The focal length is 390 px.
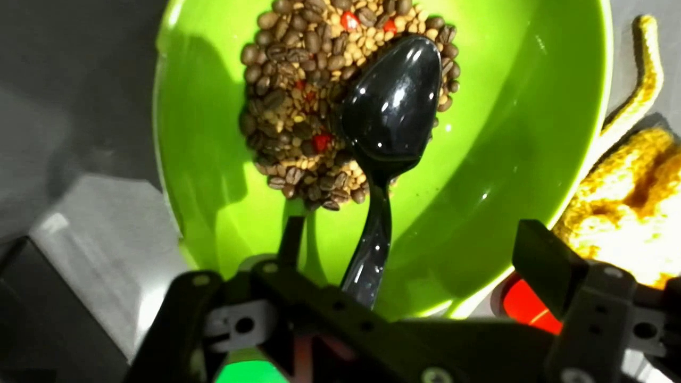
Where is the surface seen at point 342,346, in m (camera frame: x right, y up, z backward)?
(0.000, -0.032, -0.081)

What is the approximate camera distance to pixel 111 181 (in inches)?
7.87

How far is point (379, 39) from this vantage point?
202 mm

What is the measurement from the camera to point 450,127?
0.756 feet

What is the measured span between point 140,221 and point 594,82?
0.23 meters

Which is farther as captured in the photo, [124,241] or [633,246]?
[633,246]

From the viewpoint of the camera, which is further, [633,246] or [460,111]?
[633,246]

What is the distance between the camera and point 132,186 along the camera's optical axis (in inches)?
8.04

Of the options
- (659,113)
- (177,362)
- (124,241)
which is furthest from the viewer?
(659,113)

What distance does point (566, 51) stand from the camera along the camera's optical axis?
0.576 feet

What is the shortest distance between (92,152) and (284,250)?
5.02 inches

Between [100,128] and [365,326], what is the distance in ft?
0.56

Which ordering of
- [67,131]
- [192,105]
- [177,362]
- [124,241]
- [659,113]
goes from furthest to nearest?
1. [659,113]
2. [124,241]
3. [67,131]
4. [192,105]
5. [177,362]

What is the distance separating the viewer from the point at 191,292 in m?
0.10

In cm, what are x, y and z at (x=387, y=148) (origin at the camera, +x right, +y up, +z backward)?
(2.4, 2.2, -20.0)

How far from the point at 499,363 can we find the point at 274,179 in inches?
6.10

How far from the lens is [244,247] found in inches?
7.13

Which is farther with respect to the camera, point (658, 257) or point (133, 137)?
point (658, 257)

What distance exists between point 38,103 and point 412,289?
207mm

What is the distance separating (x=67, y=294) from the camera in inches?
8.29

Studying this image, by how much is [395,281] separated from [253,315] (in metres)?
0.13

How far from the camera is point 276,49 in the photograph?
0.623 ft

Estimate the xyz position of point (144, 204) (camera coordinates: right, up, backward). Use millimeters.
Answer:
(-105, -7, -210)
